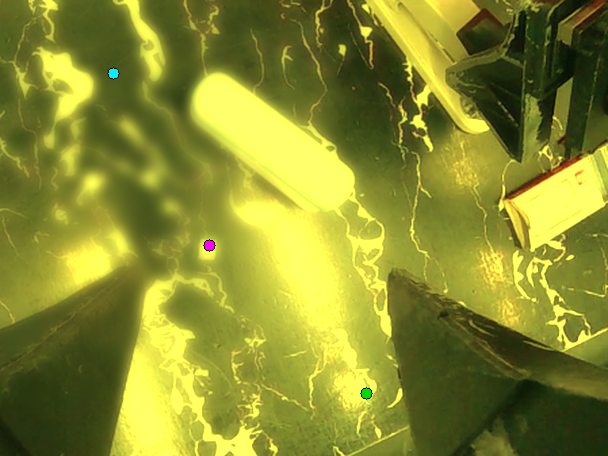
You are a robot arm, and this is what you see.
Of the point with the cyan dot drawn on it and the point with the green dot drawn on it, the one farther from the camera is the point with the green dot drawn on it.
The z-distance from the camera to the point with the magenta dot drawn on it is 32.6 centimetres.
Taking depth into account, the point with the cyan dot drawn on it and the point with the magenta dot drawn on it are 11.9 centimetres apart.
